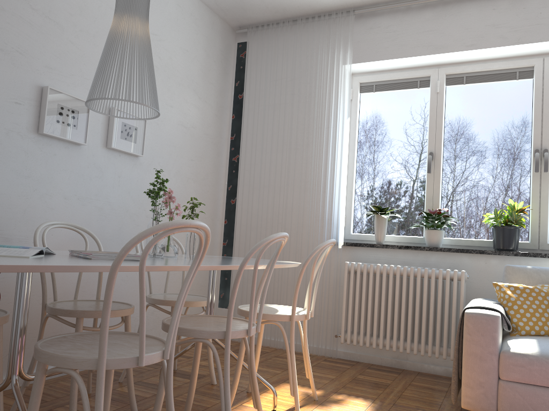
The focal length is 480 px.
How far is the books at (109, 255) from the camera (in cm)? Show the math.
Edge pixels: (69, 254), (140, 257)
Actual span ~ 26.6 cm
Span in the image = sqrt((140 - 69)**2 + (257 - 254)**2) = 71 px
Depth = focal length * actual span / span in the image = 480 * 26.6 / 71 = 179.8 cm
